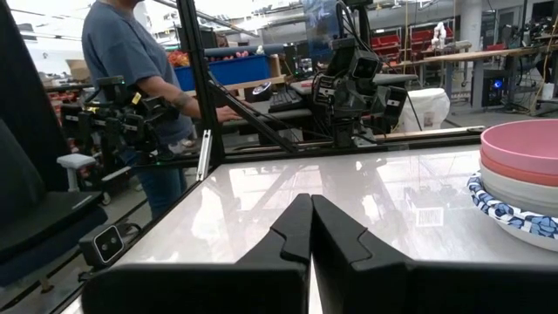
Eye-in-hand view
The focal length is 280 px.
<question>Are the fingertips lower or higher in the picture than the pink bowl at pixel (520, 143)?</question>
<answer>Lower</answer>
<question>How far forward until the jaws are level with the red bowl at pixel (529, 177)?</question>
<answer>Approximately 0.192 metres</answer>
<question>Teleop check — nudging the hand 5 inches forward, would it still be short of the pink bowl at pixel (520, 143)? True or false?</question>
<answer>True</answer>
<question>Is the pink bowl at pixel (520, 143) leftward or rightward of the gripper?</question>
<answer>Right</answer>
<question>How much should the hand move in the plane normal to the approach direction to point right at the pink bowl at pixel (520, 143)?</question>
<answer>0.332 metres right and 0.063 metres down</answer>
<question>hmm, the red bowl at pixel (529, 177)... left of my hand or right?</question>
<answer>Right</answer>
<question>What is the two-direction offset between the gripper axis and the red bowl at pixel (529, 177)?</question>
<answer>0.267 metres right and 0.073 metres down</answer>
